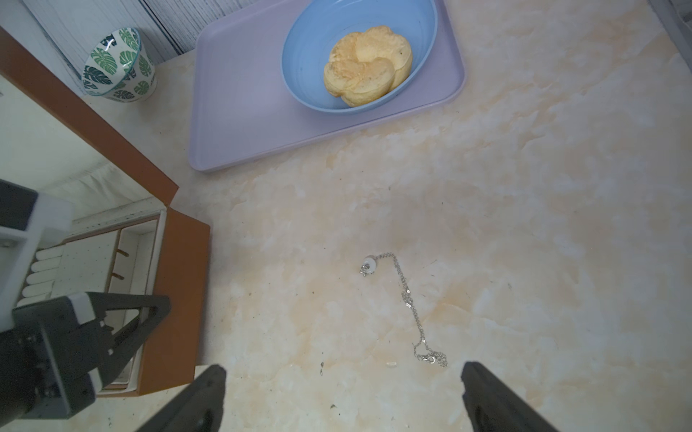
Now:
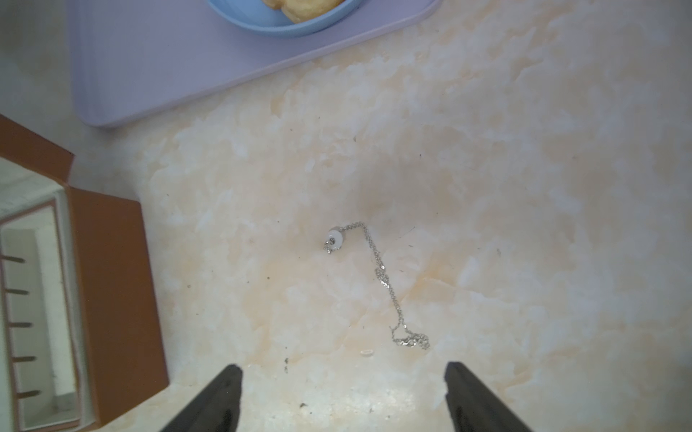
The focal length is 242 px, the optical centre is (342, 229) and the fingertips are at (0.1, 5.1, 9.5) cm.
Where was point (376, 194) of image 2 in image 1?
[405, 232]
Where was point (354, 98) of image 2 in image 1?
[391, 158]
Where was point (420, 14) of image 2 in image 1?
[445, 100]
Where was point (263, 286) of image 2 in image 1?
[308, 299]
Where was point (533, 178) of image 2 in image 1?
[540, 226]
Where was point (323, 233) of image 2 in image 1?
[360, 259]
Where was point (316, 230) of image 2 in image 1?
[355, 257]
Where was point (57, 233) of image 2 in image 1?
[154, 239]
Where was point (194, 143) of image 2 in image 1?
[267, 186]
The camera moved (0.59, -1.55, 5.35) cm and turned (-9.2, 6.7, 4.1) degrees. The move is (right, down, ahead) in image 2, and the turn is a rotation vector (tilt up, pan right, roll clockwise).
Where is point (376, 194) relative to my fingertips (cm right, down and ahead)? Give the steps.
Same point in image 1: (405, 232)
Lens distortion: small
Corrected for the turn = (405, 232) rotated by (9.2, -6.7, -4.1) degrees = (375, 190)
Shift in y = 190 - 194 = -4 px, too small to triangulate
Depth ≈ 20.7 cm
Right of the camera ≈ 2.9 cm
Down from the camera ≈ -2.8 cm
Offset = (right, down, depth) - fingertips = (2.9, -2.8, 20.7) - (0.1, 5.1, 9.5) = (2.8, -7.9, 11.2) cm
Is that point where the fingertips would close? no
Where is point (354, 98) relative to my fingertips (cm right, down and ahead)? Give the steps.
Same point in image 1: (391, 158)
Lens distortion: small, but non-square pixels can throw off triangulation
Depth ≈ 21.6 cm
Right of the camera ≈ 1.1 cm
Down from the camera ≈ -10.9 cm
Offset = (right, down, depth) - fingertips = (1.1, -10.9, 21.6) - (0.1, 5.1, 9.5) = (1.0, -16.0, 12.1) cm
Is that point where the fingertips would close? no
